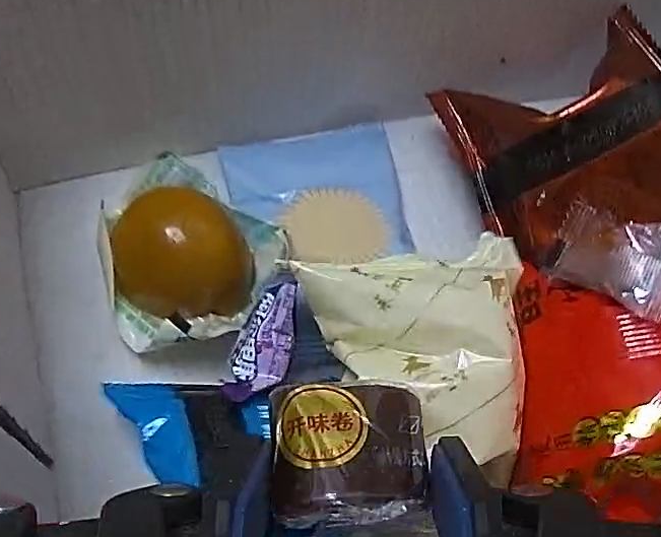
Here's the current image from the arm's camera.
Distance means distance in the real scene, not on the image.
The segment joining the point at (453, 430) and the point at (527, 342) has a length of 3.3 centimeters.
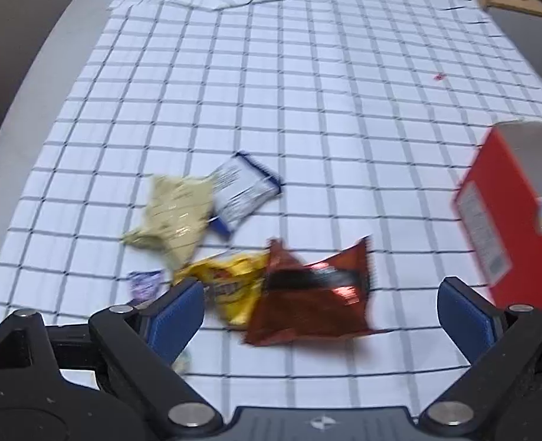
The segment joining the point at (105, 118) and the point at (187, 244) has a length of 21.2 centimeters.
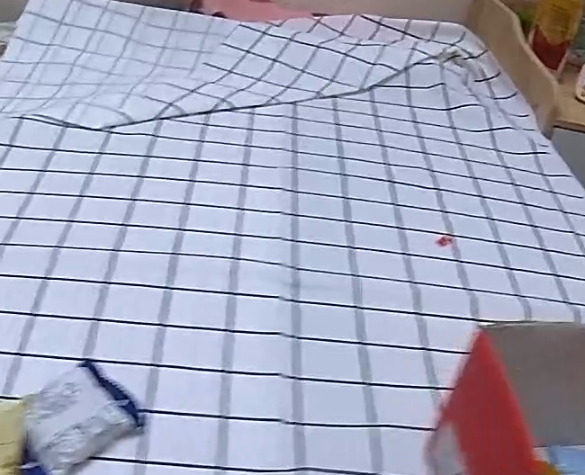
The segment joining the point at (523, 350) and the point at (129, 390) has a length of 24.3 centimeters.
